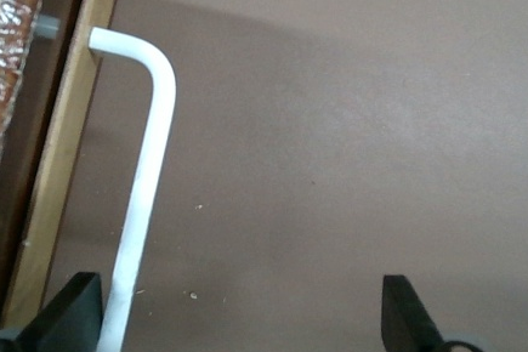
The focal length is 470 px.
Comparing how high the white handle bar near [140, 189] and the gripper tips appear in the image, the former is higher.
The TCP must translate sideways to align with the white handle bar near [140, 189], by 3.0cm left.
